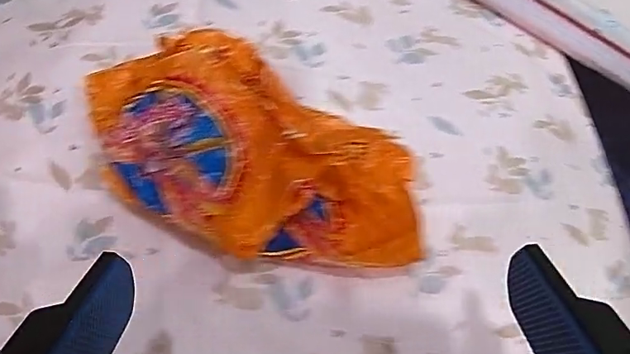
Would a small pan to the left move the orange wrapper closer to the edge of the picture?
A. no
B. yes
A
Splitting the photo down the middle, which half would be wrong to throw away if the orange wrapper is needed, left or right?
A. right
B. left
B
